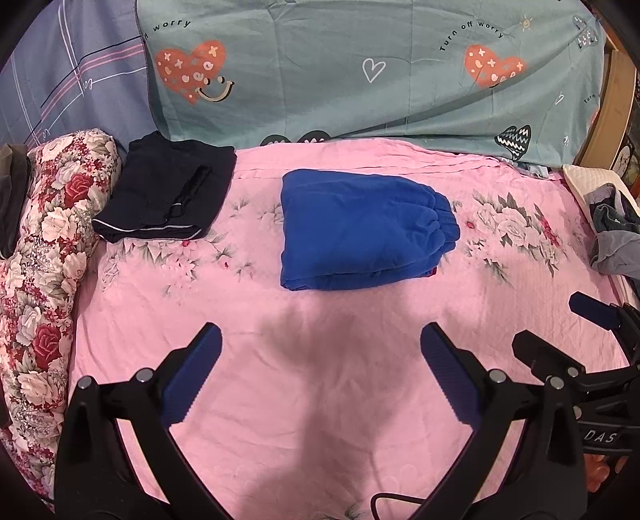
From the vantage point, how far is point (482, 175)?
421mm

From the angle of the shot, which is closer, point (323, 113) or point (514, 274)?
point (514, 274)

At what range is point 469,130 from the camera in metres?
0.412

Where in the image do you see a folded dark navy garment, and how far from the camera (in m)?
(168,192), 0.334 m

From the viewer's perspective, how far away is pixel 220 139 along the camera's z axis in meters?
0.450

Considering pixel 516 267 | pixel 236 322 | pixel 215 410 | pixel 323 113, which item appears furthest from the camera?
pixel 323 113

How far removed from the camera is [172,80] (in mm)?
315

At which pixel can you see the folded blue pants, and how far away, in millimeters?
[362, 228], 277 millimeters

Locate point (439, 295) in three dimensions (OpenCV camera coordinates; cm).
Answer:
(15.1, 4.9, 28.4)

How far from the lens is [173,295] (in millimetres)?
285

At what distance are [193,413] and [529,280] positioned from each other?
49.7 centimetres

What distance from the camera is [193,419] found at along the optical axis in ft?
0.651

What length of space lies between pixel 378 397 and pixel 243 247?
0.252 metres

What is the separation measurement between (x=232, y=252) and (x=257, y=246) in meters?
0.036

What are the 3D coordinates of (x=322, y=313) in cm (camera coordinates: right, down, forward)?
(0.3, 6.4, 27.6)

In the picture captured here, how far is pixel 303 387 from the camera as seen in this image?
0.745ft

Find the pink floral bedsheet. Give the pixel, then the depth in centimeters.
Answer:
(320, 400), 21.9 centimeters

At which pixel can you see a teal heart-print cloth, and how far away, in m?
(360,68), 0.337 m

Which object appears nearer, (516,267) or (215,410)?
(215,410)

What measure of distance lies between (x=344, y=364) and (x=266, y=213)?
9.42 inches

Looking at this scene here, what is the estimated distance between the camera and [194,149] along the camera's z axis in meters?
0.385

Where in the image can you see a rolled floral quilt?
(44, 260)
